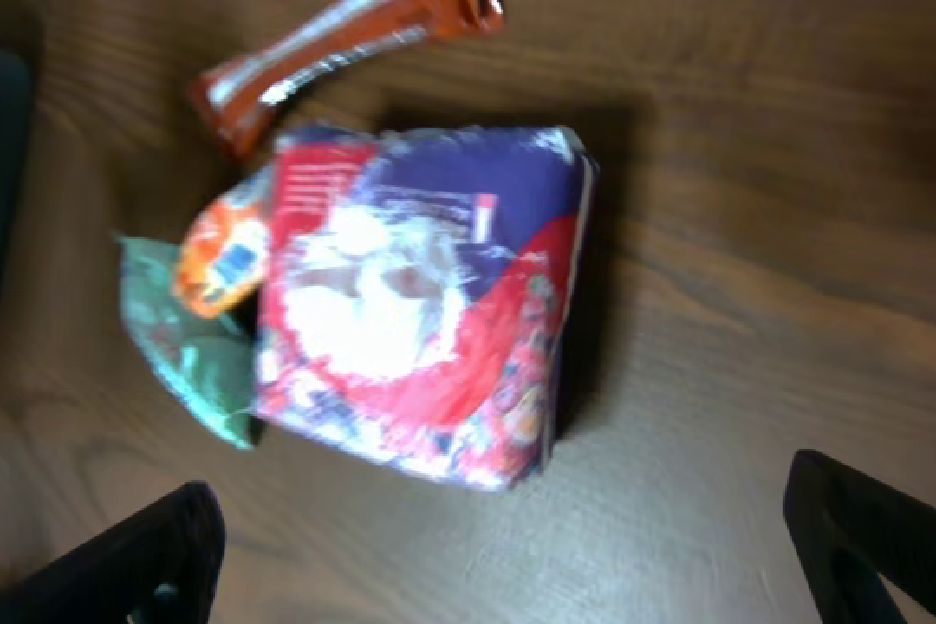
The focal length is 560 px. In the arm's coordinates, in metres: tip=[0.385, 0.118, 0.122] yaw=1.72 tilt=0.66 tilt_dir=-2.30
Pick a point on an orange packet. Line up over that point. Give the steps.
Orange packet: pixel (292, 58)
Going straight down, the gripper lands at: (642, 423)
Error right in the picture ≈ -0.154 m
Error up in the picture ≈ 0.164 m
Picture right, in the arm's axes = (cos(yaw), sin(yaw)) = (cos(1.72), sin(1.72)) = (-0.149, 0.989)
Picture up, in the arm's axes = (-sin(yaw), cos(yaw)) = (-0.989, -0.149)
Move = error right × picture right + error up × picture up = -0.154 × (-0.149, 0.989) + 0.164 × (-0.989, -0.149) = (-0.139, -0.177) m
Target = tip + move = (0.385, 0.118) + (-0.139, -0.177) = (0.246, -0.059) m
Distance to move = √((-0.139)² + (-0.177)²) = 0.225 m
Lined up to begin with (within 0.02 m)? 0.225 ≥ 0.02, so no
